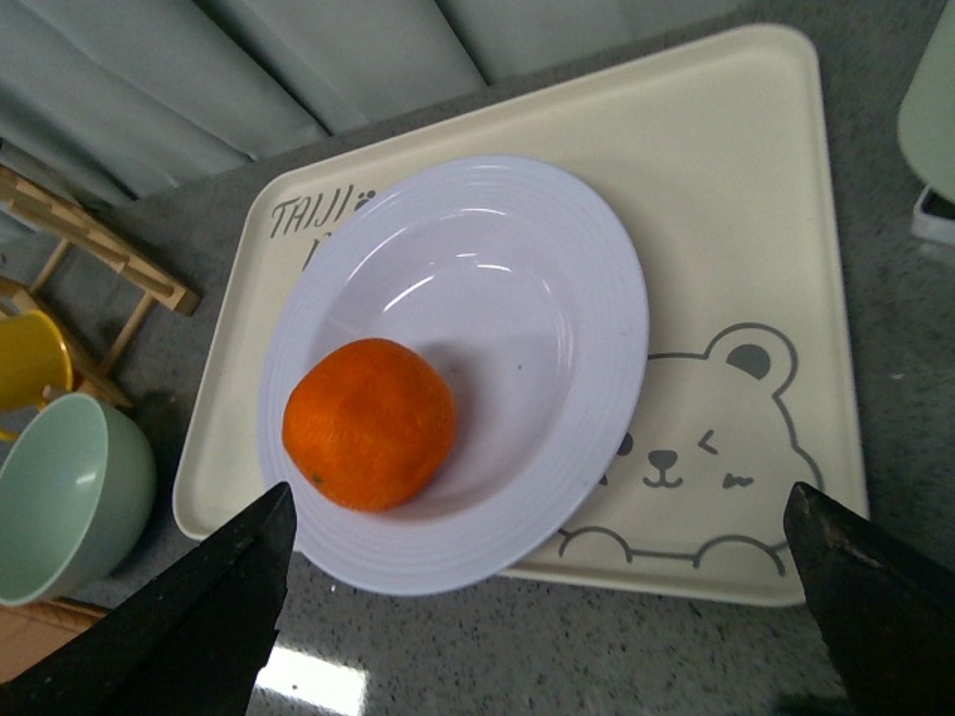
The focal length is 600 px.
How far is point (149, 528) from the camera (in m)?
0.400
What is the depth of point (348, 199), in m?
0.415
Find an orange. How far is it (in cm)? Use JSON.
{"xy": [369, 416], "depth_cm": 24.4}
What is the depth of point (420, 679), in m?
0.269
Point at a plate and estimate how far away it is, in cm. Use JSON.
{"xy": [493, 264], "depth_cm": 32.9}
